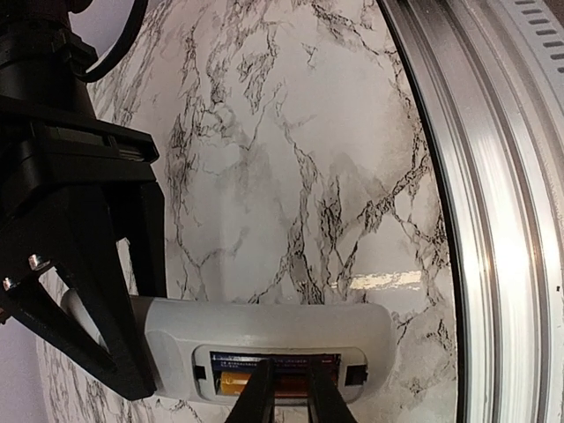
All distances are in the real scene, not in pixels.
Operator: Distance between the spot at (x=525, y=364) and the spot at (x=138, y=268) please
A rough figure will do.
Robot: 20 centimeters.
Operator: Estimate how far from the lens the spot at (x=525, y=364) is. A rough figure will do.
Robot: 11 centimeters.
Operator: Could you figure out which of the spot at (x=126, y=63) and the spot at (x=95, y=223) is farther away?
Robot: The spot at (x=126, y=63).
